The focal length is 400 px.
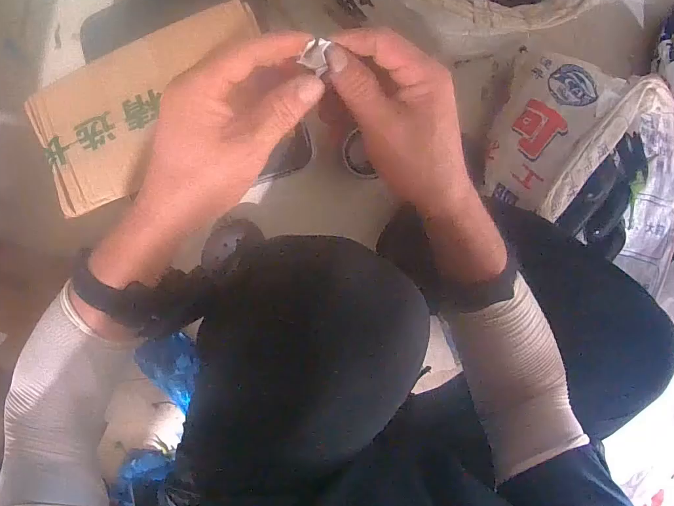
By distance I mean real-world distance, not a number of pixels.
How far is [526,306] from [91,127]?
1.455 feet

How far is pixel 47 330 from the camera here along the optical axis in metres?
0.236

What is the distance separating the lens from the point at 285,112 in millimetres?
210

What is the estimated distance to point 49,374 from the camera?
233 millimetres

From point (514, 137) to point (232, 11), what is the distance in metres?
0.480

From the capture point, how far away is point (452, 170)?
0.237 meters

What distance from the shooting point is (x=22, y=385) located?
232 millimetres

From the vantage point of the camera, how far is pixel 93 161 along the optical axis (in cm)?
35.3

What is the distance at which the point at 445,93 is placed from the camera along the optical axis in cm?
22.2

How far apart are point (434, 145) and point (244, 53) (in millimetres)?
121

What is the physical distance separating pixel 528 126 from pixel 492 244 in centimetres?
41.4

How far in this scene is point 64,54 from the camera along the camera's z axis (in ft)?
1.761

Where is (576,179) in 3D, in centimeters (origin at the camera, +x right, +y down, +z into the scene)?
(38.3, -9.0, 54.5)

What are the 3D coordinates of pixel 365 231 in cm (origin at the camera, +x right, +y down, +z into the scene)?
(5.2, -3.7, 74.2)

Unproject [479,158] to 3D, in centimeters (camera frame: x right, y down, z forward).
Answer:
(27.2, -16.1, 70.6)

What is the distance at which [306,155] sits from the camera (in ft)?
1.927
